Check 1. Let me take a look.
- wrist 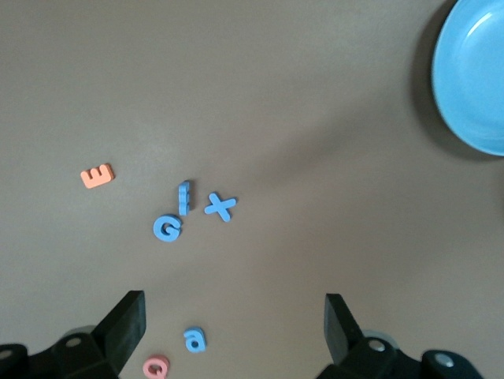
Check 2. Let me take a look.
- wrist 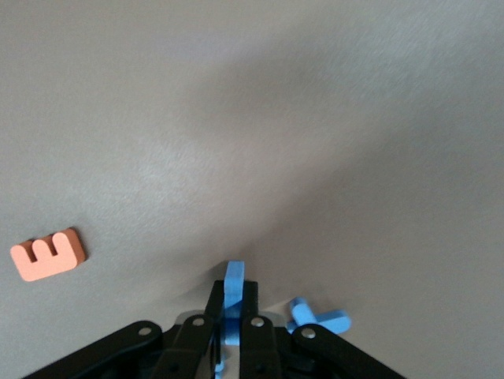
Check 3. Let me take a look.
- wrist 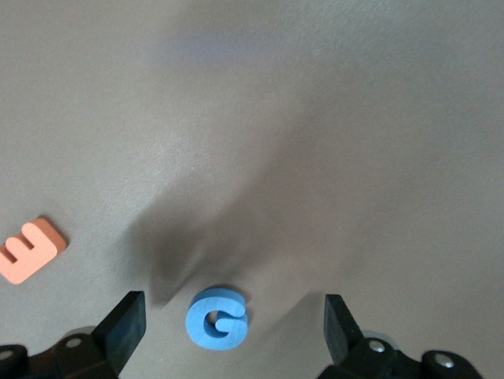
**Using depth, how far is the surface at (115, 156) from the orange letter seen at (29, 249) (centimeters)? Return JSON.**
{"estimate_cm": 6.1}

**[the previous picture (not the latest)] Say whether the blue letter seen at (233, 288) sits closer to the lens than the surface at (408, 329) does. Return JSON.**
{"estimate": true}

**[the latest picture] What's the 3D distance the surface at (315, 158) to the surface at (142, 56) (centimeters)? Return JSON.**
{"estimate_cm": 8.8}

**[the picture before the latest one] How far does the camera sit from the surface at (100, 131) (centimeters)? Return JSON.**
{"estimate_cm": 15.0}

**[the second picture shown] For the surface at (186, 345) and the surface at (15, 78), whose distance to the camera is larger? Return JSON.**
{"estimate": "surface at (15, 78)"}

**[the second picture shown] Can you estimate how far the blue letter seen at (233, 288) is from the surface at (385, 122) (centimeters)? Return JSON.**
{"estimate_cm": 10.9}

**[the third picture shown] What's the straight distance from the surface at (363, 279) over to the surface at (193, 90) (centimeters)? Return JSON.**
{"estimate_cm": 12.3}

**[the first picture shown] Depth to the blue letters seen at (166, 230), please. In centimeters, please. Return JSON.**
{"estimate_cm": 36.2}

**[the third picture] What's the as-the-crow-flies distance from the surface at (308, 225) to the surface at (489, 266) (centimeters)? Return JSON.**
{"estimate_cm": 9.7}

